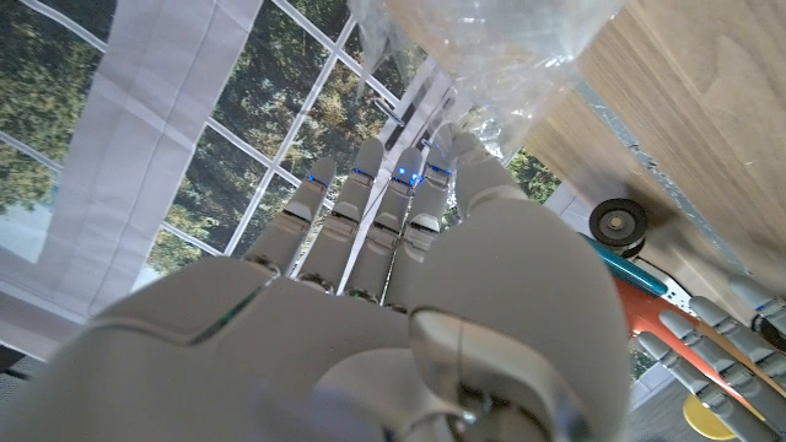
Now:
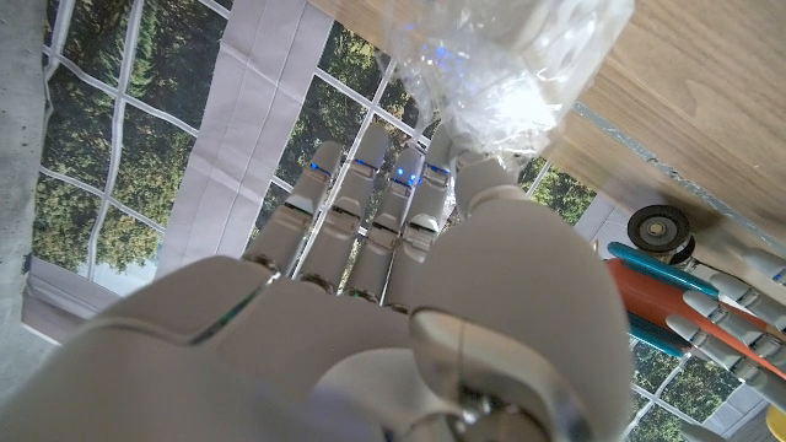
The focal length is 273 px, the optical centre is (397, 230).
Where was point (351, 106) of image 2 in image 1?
[311, 44]
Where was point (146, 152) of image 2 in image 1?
[29, 62]
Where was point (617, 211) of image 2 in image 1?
[577, 202]
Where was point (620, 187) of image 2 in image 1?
[587, 176]
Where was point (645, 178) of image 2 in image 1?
[616, 168]
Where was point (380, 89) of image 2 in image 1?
[346, 29]
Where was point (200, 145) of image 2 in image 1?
[109, 64]
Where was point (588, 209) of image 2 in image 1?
[551, 197]
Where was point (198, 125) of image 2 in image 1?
[105, 37]
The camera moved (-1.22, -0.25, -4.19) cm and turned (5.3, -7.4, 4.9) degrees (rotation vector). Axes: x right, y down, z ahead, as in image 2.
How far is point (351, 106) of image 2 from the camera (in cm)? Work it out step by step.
Match in image 1: (311, 44)
Lens distortion: small, but non-square pixels can throw off triangulation
Estimated depth: about 49.0 cm
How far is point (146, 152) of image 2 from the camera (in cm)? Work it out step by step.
Match in image 1: (29, 62)
Lens distortion: small, but non-square pixels can throw off triangulation
Estimated depth: about 52.4 cm
